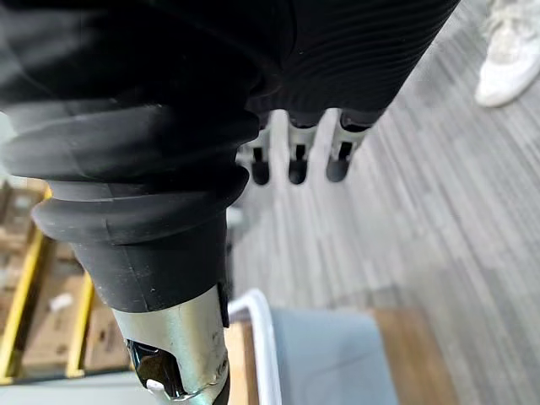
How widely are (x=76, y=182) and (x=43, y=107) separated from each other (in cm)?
1.4

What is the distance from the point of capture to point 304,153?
159 mm

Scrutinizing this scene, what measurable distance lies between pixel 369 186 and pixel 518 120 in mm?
353

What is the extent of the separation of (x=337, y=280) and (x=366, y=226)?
0.211 metres

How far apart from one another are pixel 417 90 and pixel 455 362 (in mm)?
653

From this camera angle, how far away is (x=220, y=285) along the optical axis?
82mm

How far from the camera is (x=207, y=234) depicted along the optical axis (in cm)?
6.7

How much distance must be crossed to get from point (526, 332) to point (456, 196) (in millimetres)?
284

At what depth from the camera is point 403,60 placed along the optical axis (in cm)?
7.4

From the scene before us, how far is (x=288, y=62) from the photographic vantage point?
0.072 metres

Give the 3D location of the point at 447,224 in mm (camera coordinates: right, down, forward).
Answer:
(414, 28, 577)

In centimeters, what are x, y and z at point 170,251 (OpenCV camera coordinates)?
(-2.3, 0.9, 6.2)

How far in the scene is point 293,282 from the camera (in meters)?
1.071

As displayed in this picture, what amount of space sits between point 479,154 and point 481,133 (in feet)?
0.148

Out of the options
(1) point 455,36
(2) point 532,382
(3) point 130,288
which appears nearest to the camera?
(3) point 130,288

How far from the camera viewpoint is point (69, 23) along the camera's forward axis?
0.111ft

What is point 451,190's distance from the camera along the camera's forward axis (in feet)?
1.890

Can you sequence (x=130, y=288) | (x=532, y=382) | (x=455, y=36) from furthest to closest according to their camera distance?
1. (x=455, y=36)
2. (x=532, y=382)
3. (x=130, y=288)

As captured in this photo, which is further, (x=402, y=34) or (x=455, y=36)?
(x=455, y=36)

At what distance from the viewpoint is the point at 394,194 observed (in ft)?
2.297

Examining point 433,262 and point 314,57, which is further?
point 433,262

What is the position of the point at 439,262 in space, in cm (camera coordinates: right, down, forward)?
(40.2, 11.6, 58.7)

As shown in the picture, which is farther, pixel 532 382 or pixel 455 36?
pixel 455 36
